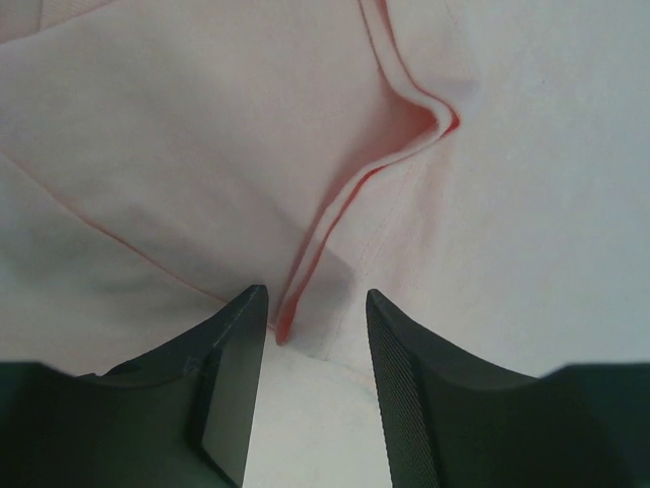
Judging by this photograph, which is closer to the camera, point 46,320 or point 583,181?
point 46,320

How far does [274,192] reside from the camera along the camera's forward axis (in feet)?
0.468

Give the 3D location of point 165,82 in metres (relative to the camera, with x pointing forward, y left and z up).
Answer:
(0.117, 0.045, 0.049)

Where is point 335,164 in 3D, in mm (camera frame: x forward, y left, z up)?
(146, -7, 30)

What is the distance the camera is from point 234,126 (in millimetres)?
129

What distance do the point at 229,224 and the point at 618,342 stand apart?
27.4cm

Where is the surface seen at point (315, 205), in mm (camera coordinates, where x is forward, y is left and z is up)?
(150, 1, 16)

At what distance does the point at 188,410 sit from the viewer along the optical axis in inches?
2.60

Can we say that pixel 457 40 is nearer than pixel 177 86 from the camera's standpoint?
No

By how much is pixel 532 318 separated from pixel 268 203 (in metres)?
0.169

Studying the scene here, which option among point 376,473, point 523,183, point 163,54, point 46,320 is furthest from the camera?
point 376,473

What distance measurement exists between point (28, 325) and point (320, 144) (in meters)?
0.117

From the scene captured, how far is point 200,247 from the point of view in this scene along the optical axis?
5.59 inches

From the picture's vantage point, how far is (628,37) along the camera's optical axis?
0.165 metres

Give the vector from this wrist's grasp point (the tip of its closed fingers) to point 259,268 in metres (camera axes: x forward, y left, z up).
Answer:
(0.004, 0.021, 0.010)

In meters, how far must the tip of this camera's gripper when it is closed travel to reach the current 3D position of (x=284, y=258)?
0.019

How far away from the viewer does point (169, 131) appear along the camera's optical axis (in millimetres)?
123

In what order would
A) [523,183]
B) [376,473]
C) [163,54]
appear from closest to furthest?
[163,54]
[523,183]
[376,473]

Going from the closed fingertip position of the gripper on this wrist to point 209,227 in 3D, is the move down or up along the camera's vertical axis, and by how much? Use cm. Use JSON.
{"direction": "up", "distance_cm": 2.5}

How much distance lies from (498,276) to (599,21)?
11.4 centimetres

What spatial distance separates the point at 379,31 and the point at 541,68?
0.074 meters

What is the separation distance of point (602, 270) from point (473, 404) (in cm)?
22.9

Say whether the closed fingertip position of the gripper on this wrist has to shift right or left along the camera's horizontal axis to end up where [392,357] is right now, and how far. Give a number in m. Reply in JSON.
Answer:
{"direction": "right", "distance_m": 0.020}

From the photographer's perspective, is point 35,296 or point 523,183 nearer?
point 35,296

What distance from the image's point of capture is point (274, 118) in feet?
0.433

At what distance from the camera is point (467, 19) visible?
139 mm

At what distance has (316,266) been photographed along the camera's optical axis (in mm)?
161
